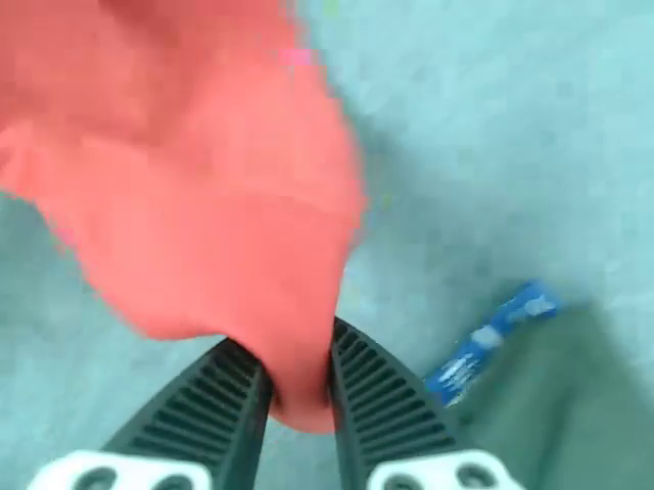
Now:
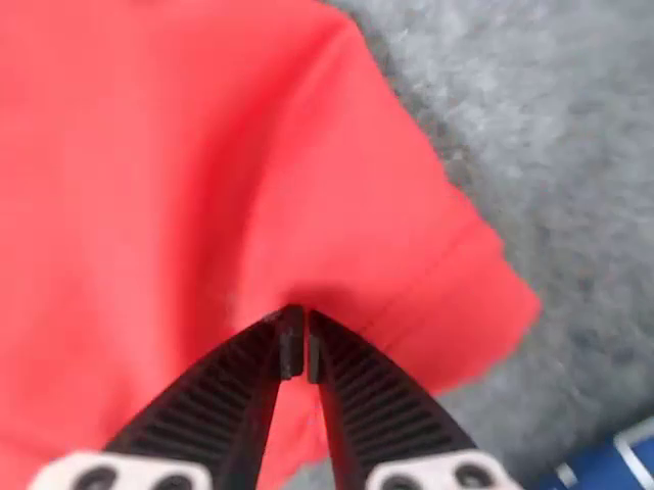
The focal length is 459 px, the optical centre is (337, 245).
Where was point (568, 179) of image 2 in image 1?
[426, 202]
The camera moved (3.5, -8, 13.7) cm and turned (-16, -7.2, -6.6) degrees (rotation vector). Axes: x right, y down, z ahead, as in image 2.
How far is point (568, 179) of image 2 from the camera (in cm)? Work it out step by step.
In image 1: (426, 202)
Lens distortion: small
Without the rotation = (426, 202) rotated by (16, 7.2, 6.6) degrees = (509, 77)
Disparity in y = 77 - 179 = -102 px
Pixels from centre = 77 - 245 = -168 px
Depth = (focal length * move down - pixels from centre * move ahead) / disparity = (459 * (-8) - (-168) * 13.7) / (-102) = (-3672 - (-2301.6)) / (-102) = -1370.4 / (-102) = 13.4 cm
